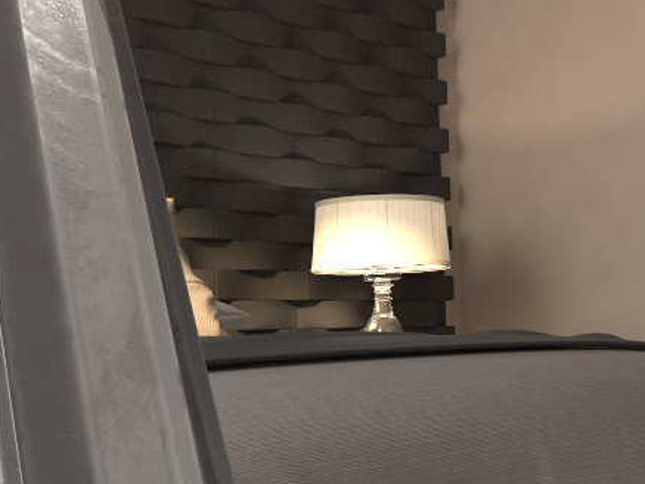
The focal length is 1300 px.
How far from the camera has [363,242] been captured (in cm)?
418

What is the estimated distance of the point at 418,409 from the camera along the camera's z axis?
6.16 feet

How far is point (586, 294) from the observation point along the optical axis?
492cm

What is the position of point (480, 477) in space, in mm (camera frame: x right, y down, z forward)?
(224, 334, 1863)

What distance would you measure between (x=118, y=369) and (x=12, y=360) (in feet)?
0.07

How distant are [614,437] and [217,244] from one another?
2489 mm

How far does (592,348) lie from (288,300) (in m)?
2.12

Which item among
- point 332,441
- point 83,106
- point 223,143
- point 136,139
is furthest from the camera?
point 223,143

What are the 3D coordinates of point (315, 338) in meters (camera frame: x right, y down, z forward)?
(-0.01, 0.18, 2.55)

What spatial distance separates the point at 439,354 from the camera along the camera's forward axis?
224cm

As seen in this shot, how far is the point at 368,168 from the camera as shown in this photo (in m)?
4.94

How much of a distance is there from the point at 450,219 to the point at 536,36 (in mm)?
836

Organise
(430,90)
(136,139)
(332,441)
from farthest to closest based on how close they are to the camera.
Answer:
(430,90), (332,441), (136,139)

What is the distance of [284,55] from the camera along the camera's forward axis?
4685 mm

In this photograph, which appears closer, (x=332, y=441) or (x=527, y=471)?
(x=332, y=441)

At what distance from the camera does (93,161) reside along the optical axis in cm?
33

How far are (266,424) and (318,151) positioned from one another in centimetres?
314

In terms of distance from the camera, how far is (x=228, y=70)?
178 inches

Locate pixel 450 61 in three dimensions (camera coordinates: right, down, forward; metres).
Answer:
(0.54, -0.76, 5.46)

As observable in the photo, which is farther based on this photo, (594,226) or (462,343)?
(594,226)

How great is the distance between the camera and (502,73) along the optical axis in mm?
5275

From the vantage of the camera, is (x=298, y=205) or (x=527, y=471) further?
(x=298, y=205)

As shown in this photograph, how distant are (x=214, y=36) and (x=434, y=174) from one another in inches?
47.2
